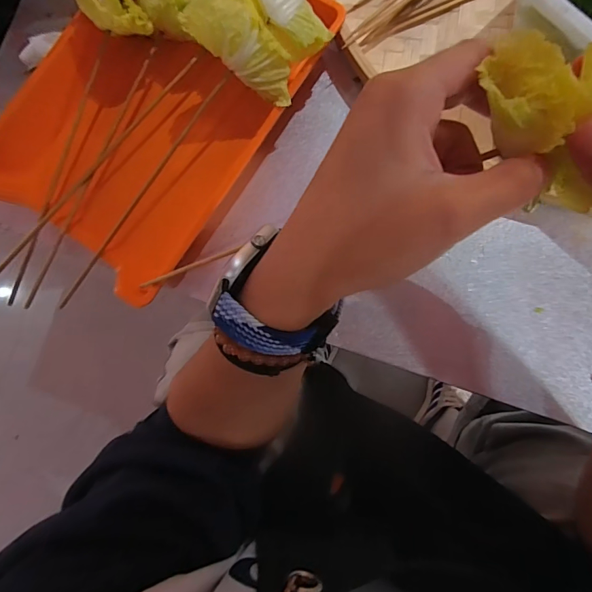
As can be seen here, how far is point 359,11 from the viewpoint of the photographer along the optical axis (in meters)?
0.33

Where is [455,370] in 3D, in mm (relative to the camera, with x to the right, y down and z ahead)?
(127, 57, 313)

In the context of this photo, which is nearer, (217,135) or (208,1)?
(208,1)

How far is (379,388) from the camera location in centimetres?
84.8

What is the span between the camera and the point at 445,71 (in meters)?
0.14

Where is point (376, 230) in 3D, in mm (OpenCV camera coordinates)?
(30, -24, 142)

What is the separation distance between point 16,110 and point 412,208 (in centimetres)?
37.6

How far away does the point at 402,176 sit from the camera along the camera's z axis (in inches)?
5.55

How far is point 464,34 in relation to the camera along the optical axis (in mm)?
314

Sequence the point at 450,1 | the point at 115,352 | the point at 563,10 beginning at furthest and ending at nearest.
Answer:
1. the point at 115,352
2. the point at 450,1
3. the point at 563,10

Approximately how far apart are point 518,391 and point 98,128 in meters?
0.43

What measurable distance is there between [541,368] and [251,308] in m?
0.25

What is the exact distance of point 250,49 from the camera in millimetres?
279

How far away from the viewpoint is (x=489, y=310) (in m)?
0.31

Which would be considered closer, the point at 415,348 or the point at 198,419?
the point at 198,419

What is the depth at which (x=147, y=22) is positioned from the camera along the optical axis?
316 mm

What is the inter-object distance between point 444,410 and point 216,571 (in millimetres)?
573

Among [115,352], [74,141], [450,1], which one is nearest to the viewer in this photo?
[450,1]

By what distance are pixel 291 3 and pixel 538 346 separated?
31.8 centimetres

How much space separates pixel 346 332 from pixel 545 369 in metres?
0.16

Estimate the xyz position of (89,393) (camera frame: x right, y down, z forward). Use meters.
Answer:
(-0.527, 0.244, 1.129)

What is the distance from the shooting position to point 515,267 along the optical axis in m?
0.30

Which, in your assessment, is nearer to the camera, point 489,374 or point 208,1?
point 208,1
